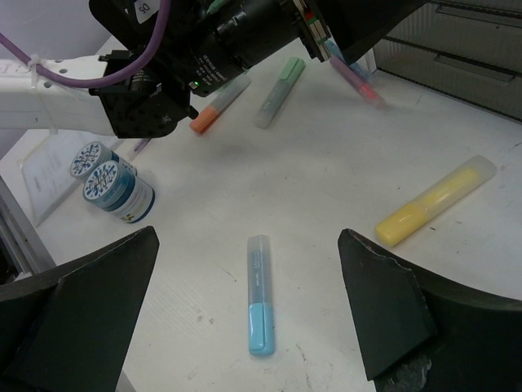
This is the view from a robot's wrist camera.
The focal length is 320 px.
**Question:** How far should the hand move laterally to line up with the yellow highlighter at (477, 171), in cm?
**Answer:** right 19.9 cm

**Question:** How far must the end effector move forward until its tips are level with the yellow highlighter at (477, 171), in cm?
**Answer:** about 12.0 cm

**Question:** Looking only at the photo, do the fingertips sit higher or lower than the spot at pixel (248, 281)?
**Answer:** higher

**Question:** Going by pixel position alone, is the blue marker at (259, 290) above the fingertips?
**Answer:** no

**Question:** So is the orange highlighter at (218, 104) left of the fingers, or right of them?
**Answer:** left

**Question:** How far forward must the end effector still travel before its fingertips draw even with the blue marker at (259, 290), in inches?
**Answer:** about 1.9 in

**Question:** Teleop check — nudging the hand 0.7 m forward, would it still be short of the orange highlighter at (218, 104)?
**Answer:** no

